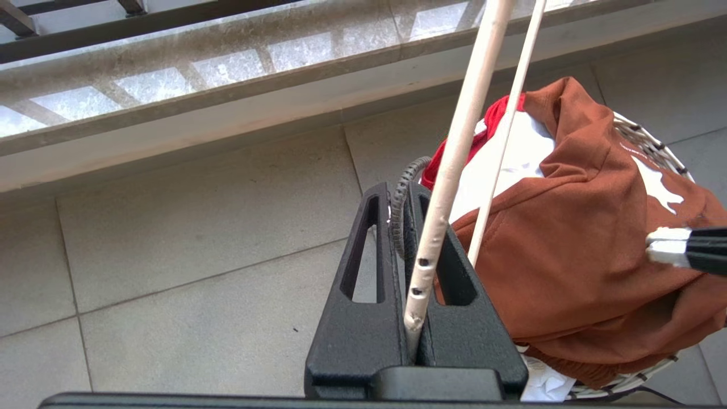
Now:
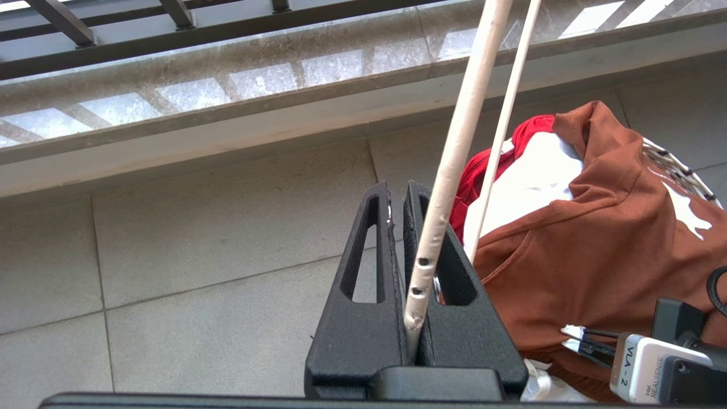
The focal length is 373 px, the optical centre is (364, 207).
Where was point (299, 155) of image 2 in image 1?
[273, 145]
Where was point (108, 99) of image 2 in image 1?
[59, 93]
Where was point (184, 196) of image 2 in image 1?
[155, 193]
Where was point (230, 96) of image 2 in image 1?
[192, 86]
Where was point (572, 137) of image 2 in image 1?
[543, 116]
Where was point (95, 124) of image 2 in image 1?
[47, 121]
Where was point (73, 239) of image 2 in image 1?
[39, 243]
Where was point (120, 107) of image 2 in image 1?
[73, 102]
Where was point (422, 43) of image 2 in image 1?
[391, 23]
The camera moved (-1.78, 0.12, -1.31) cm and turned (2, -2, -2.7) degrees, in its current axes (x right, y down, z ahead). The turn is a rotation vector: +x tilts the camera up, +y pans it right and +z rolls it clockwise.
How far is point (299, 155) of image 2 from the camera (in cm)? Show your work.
In image 1: (273, 145)
Lens distortion: small
Without the rotation = (273, 145) rotated by (-2, 2, 2.7) degrees = (290, 155)
Disparity in x = 290 − 299 = -9 px, too small to triangulate
Depth ≈ 79.5 cm
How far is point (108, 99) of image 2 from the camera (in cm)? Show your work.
In image 1: (59, 93)
Lens distortion: small
Without the rotation = (59, 93) rotated by (-2, 2, 2.7) degrees = (88, 97)
Disparity in x = 88 − 108 = -20 px
Pixels from centre = 88 − 364 = -276 px
Depth = (focal length × move right − pixels from centre × move ahead) / disparity = (373 × (-1.78) − (-276) × (-1.31)) / (-20) = (-663.94 − 361.56) / (-20) = -1025.5 / (-20) = 51.3 cm
